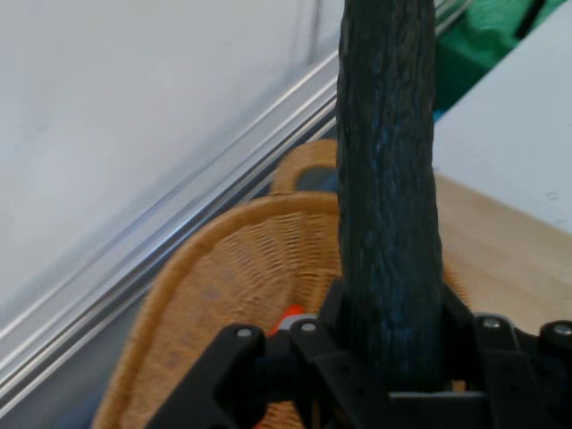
Q: If I'm looking through this camera, how far away is pixel column 148, row 23? No need to be exact. Spell it out.
A: Forty-eight centimetres
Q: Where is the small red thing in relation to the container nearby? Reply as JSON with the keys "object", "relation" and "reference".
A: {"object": "red thing", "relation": "in", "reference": "wicker basket"}
Q: Are the camera and the cucumber at column 389, row 206 separated by more than 8.2 centimetres?
A: Yep
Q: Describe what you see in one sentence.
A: My black gripper is holding a long, dark green object that looks like a cucumber, above a round woven basket beside a metal-edged white panel.
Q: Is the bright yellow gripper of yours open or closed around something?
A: The gripper is black, not yellow, and it's closed around something.
Q: Which of these is closer to the viewer: pixel column 554, row 360 or pixel column 470, row 94?
A: Pixel column 554, row 360
Q: Between pixel column 33, row 144 and pixel column 333, row 321, which is at greater depth?
A: Pixel column 33, row 144
